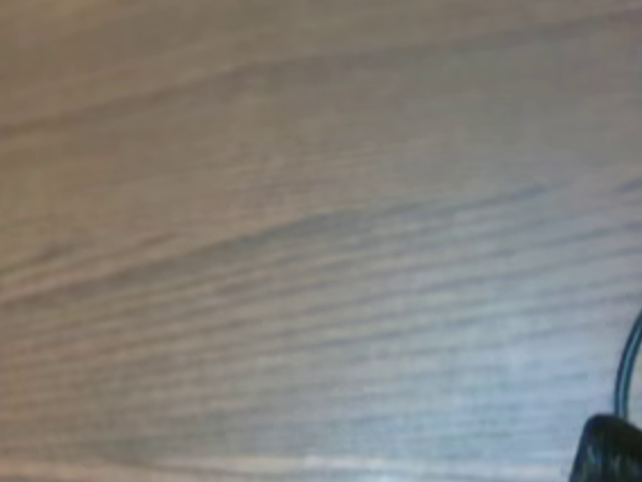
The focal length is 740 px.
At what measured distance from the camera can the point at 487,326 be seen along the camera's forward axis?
13.70 inches

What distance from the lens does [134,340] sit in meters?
0.391

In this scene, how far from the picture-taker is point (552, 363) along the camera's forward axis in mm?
337

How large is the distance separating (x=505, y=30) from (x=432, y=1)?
1.75 inches

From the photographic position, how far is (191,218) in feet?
1.332

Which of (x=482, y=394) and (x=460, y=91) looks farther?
(x=460, y=91)

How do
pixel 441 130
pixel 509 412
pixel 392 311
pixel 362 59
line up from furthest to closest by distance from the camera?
1. pixel 362 59
2. pixel 441 130
3. pixel 392 311
4. pixel 509 412

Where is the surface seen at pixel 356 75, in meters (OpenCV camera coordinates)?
(0.019, -0.092, 0.409)

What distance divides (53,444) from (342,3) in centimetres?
29.5

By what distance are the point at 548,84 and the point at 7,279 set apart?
1.051 ft

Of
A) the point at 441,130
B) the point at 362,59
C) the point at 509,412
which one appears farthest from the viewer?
the point at 362,59

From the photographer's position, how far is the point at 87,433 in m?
0.381

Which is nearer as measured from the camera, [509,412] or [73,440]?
[509,412]

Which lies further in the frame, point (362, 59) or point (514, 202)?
point (362, 59)

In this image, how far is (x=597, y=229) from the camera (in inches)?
13.78

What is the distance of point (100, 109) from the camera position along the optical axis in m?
0.449

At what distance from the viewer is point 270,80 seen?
0.422 metres

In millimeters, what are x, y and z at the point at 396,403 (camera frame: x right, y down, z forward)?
(33, 73, 347)

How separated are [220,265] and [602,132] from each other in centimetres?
19.9

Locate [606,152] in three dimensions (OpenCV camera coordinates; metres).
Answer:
(0.132, -0.042, 0.360)

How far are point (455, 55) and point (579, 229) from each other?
11.3 cm

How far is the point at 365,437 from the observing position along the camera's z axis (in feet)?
1.135

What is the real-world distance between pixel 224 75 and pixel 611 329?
9.66 inches
